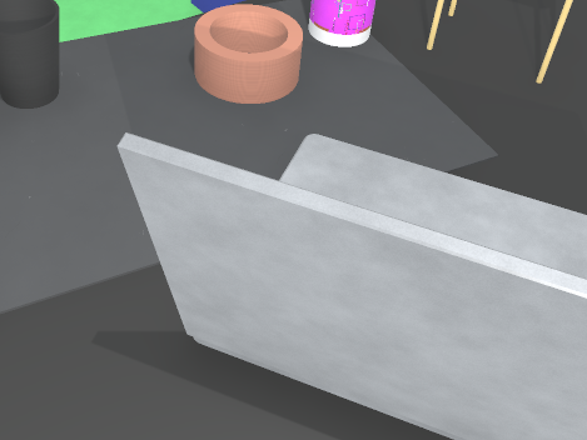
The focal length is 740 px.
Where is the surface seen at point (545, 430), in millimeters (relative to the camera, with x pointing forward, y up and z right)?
(406, -113, 135)

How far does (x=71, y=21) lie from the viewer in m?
2.08

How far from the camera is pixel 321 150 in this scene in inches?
25.57

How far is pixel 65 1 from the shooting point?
2158 millimetres

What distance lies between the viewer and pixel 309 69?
759 mm

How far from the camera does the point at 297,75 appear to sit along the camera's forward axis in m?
0.73

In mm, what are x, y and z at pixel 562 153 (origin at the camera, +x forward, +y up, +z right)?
(700, 63, 253)

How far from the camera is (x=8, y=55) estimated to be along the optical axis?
2.048ft

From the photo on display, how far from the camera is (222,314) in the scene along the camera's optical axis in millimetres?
445

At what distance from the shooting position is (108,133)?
660mm

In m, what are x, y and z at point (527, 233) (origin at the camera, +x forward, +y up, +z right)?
(0.598, -0.010, 0.188)

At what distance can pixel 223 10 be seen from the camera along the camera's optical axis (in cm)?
73.5
